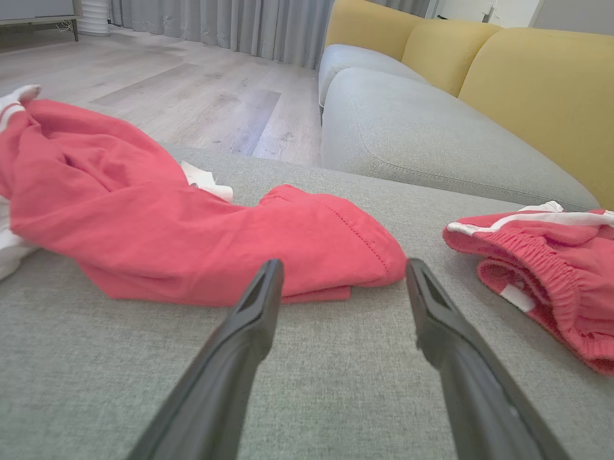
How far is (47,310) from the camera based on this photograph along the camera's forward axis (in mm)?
151

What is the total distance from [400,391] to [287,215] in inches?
4.33

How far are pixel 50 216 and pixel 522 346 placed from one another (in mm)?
253

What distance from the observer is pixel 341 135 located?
0.749m

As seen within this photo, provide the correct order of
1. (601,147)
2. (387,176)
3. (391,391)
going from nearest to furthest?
1. (391,391)
2. (387,176)
3. (601,147)

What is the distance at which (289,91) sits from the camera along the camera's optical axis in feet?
7.268

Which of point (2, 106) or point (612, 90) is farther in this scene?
point (612, 90)

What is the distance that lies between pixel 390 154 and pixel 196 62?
7.678 feet

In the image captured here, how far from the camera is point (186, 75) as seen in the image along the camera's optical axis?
2.048 m

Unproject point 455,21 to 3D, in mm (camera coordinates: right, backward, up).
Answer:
(819, -1673, 1163)

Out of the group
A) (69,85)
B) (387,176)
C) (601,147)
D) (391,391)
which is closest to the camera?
(391,391)

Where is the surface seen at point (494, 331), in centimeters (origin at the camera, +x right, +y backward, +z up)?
(11.2, -17.3, -6.1)

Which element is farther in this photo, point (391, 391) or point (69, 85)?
point (69, 85)

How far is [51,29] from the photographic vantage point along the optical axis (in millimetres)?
2457

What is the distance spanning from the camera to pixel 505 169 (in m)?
0.565

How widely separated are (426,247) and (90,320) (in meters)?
0.212

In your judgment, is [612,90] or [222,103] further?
[222,103]

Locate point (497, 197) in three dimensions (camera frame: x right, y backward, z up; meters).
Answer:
(0.351, -0.543, 0.062)

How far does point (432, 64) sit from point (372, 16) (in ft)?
2.705

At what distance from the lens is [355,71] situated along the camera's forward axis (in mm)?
1277

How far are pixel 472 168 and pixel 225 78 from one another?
6.664ft

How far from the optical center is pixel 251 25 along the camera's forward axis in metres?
3.072

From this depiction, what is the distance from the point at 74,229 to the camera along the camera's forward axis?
0.493 feet
